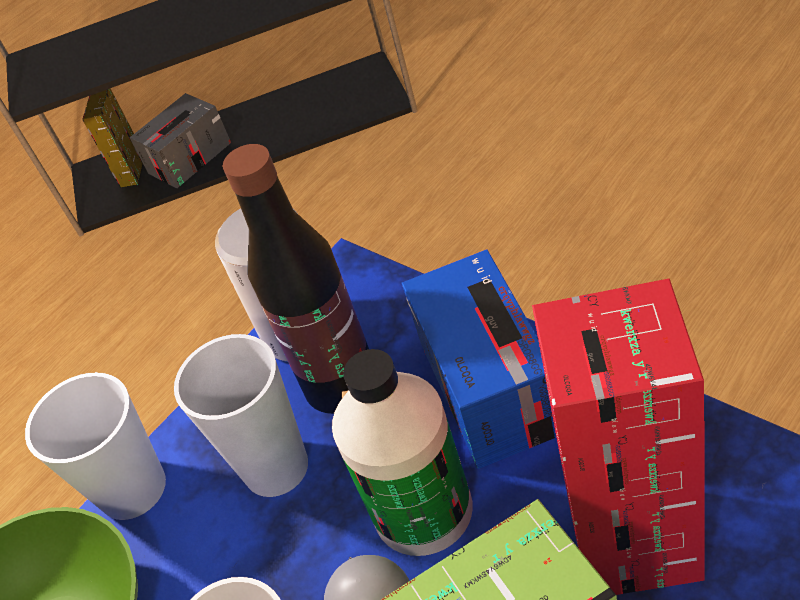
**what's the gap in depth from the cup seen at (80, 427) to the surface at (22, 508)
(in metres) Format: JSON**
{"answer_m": 0.80}

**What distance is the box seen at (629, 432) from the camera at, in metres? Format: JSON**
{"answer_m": 0.52}

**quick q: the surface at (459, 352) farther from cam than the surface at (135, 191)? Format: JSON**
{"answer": false}

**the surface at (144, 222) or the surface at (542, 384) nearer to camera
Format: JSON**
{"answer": "surface at (542, 384)"}

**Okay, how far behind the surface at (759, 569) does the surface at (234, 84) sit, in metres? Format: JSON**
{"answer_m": 1.55}

